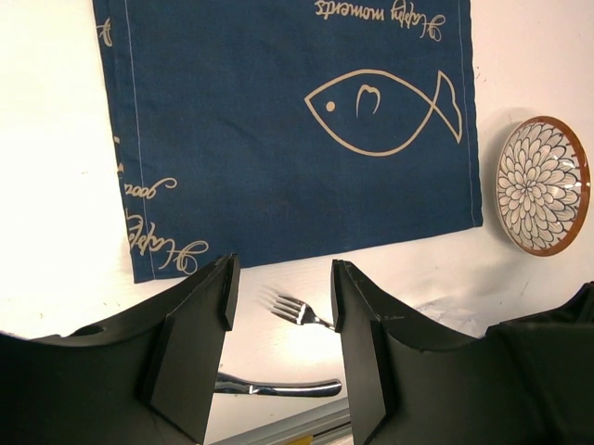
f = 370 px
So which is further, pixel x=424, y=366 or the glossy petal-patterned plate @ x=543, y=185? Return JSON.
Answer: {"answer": "glossy petal-patterned plate @ x=543, y=185"}
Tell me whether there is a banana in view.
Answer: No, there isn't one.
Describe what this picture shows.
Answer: A black two-fingered gripper is over a white surface with a navy cloth with a fish design, a round patterned dish, a fork and another metal utensil.
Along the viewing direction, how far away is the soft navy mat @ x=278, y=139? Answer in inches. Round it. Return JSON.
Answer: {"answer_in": 16}
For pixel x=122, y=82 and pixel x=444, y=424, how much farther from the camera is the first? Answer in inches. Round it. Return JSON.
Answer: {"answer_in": 12}
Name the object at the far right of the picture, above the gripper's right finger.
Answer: It is a round, brown-rimmed dish with a petal pattern.
